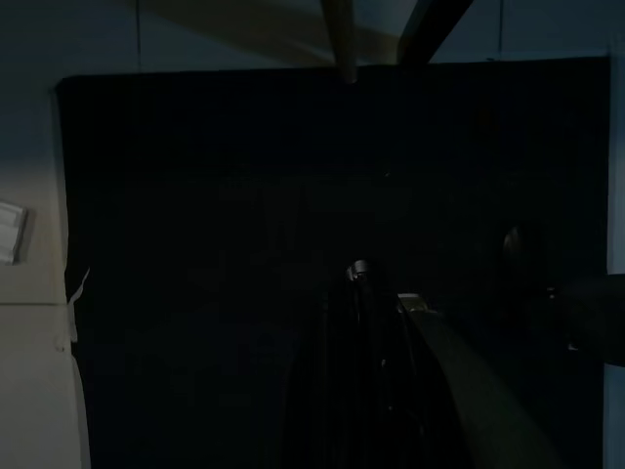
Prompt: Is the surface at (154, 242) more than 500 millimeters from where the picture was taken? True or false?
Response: True.

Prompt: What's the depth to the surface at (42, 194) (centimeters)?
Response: 66.0

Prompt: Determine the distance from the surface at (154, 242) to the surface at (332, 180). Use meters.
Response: 0.312

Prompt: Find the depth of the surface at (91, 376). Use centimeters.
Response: 68.6

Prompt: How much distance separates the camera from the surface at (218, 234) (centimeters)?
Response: 65.5

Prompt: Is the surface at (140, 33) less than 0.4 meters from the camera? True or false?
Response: False.

